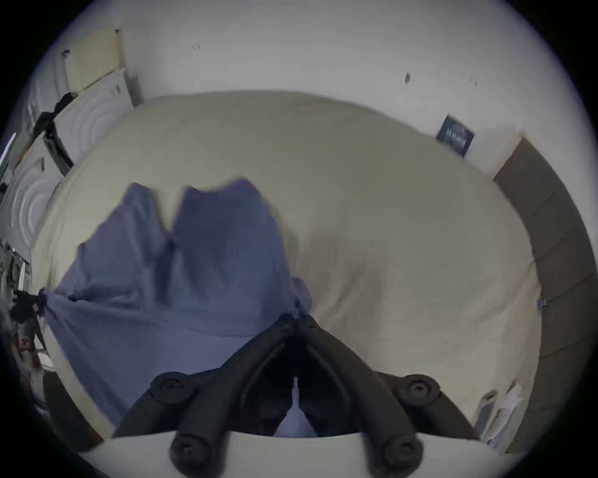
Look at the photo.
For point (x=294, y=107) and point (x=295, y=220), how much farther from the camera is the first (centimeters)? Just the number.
21.7
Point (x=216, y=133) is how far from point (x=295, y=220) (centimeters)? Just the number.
29.5
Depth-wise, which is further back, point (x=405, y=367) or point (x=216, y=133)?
point (x=216, y=133)
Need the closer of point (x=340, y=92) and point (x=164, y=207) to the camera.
point (x=164, y=207)
